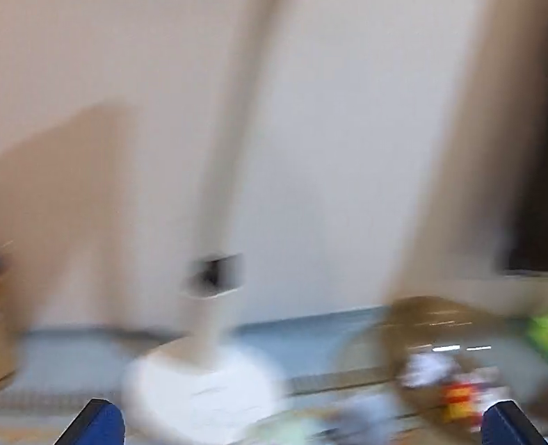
The segment joining the surface at (270, 13) and the surface at (140, 243) has a length of 26.6 cm.
The segment joining the surface at (60, 178) and the surface at (29, 96) has a length of 8.8 cm.
The segment joining the surface at (199, 42) and the surface at (101, 218) has a length of 19.8 cm.
